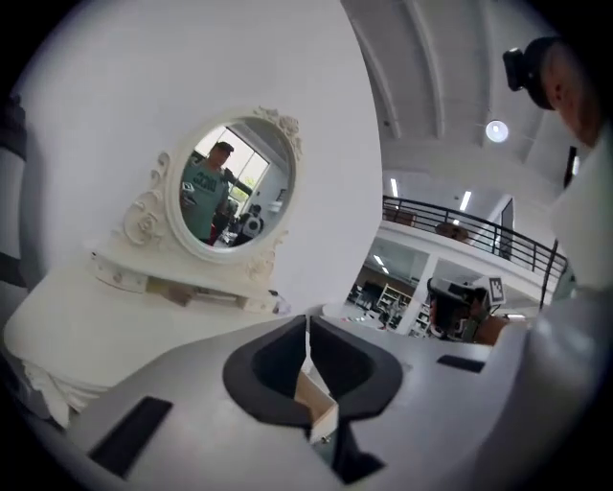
Measured from the camera, the point at (238, 182) is 21.4 in away.
Looking through the camera, the point at (254, 219) is about 25.5 in away.
Along the camera's viewing axis, the point at (221, 322) is 17.2 in out.
Seen from the camera, the point at (284, 123) lies at a depth of 20.5 in.
Between the point at (305, 263) and the point at (315, 254), the distance is 4.4 in.
